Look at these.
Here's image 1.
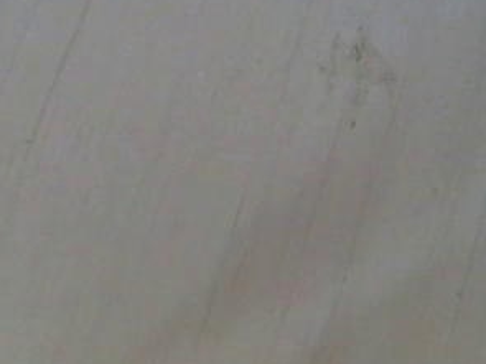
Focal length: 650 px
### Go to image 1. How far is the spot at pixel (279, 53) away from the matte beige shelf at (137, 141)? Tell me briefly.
I get 30 millimetres.

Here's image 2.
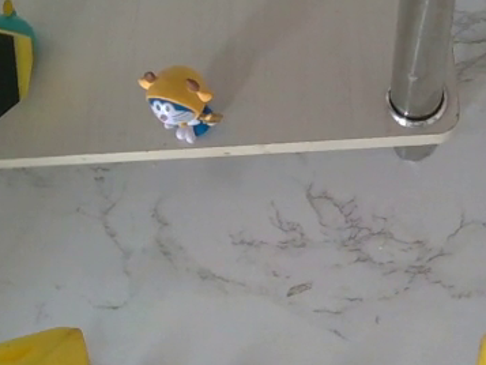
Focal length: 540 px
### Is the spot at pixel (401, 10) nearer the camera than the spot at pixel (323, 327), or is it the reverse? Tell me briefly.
The nearer one is the spot at pixel (401, 10).

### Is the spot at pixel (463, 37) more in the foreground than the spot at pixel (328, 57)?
no

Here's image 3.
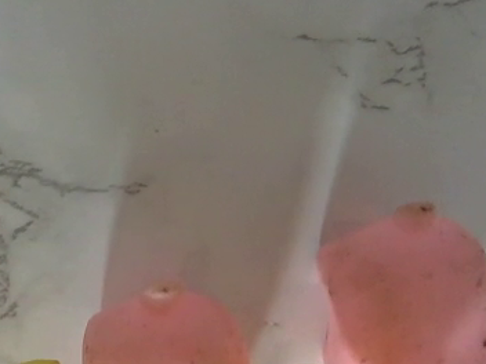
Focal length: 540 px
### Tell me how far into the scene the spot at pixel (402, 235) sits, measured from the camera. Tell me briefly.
It's roughly 93 millimetres from the lens.

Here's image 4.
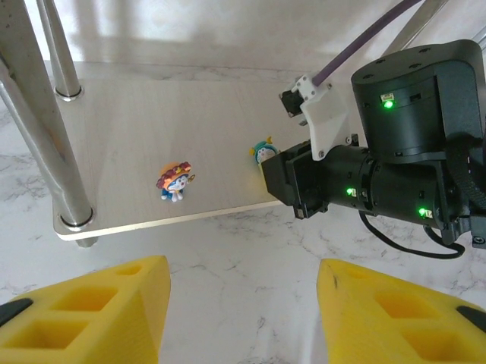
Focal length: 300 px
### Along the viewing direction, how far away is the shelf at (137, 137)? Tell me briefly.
343 millimetres, roughly.

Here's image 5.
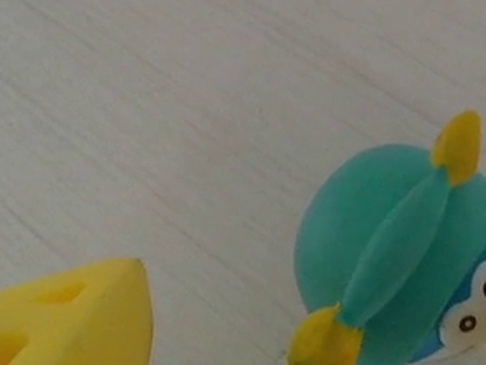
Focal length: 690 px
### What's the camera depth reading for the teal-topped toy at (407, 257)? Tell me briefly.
76 millimetres.

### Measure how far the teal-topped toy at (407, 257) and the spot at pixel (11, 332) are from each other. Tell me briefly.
About 43 millimetres, straight-line.

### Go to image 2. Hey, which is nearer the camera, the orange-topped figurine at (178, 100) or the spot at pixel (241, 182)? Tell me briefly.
It looks like the orange-topped figurine at (178, 100) is nearer.

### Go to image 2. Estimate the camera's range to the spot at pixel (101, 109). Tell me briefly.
Around 310 millimetres.

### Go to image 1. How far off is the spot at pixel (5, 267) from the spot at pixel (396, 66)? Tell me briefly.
Straight line: 78 millimetres.

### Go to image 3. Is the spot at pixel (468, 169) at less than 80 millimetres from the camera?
no

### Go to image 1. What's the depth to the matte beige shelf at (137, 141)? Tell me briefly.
Approximately 111 millimetres.

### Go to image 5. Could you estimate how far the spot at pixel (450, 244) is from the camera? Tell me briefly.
Somewhere near 77 millimetres.

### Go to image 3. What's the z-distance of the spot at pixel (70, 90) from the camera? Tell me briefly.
98 millimetres from the camera.

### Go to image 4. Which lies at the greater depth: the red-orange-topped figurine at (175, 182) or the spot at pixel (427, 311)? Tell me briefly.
Farther: the red-orange-topped figurine at (175, 182)

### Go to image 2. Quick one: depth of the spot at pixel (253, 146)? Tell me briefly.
The spot at pixel (253, 146) sits about 282 millimetres away.

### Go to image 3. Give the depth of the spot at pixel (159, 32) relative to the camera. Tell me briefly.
102 millimetres.

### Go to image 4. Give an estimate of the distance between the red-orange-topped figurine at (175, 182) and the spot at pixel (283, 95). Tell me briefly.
approx 131 millimetres

